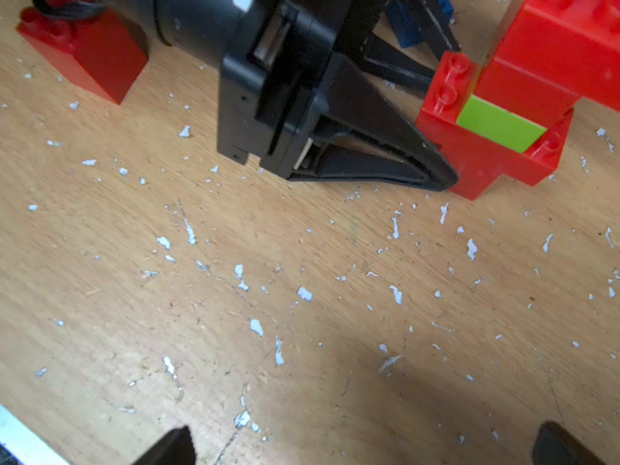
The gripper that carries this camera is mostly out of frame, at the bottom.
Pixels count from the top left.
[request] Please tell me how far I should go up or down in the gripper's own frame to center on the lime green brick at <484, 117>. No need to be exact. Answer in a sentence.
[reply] The up/down offset of the lime green brick at <484, 117> from the tool axis, in gripper coordinates, is 7 cm up.
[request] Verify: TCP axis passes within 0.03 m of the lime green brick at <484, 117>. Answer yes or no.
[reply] No.
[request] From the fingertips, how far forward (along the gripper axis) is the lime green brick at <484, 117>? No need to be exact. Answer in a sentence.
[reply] The fingertips would draw level with the lime green brick at <484, 117> after a forward move of 9 cm.
